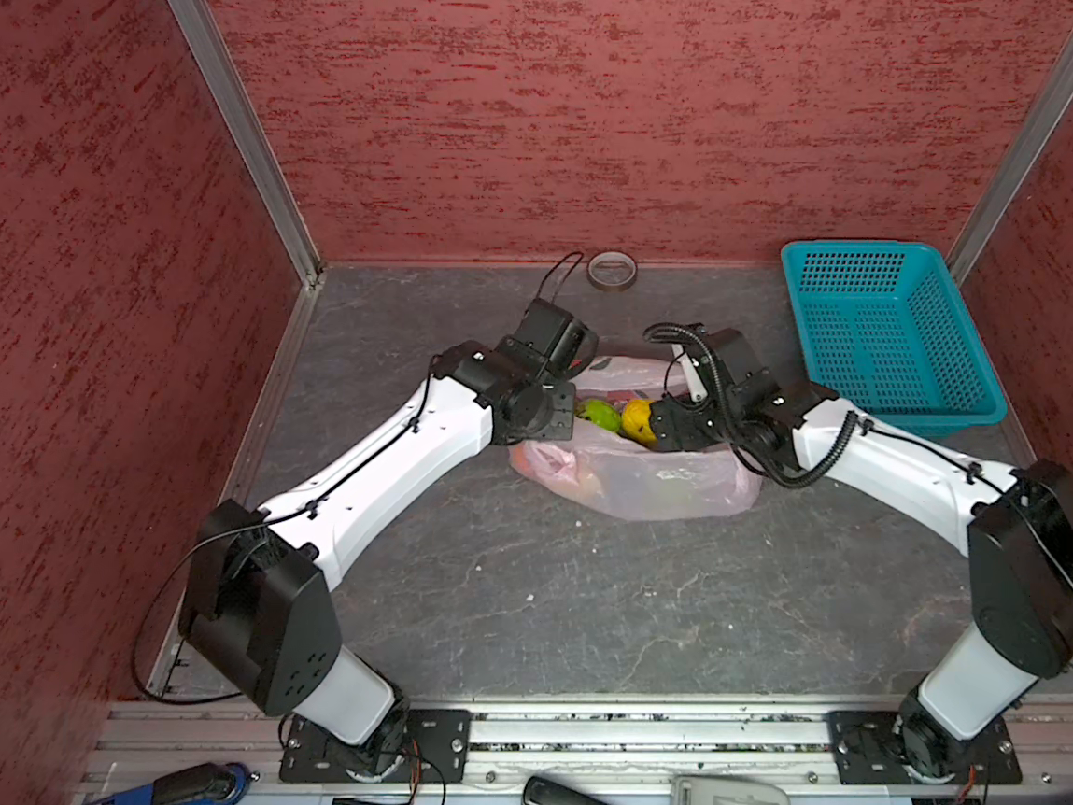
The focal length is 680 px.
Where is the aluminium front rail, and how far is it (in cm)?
(570, 746), 76.5 cm
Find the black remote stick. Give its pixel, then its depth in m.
(546, 796), 0.687 m
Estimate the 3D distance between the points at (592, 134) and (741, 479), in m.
0.58
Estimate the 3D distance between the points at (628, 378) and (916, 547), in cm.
46.4
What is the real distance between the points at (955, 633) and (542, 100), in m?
0.91
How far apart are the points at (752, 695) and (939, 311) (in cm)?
65.3
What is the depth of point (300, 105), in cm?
102.2
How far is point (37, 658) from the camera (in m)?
0.68
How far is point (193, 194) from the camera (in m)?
0.93
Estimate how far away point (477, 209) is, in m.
1.18
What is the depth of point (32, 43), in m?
0.66
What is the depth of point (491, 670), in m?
0.81
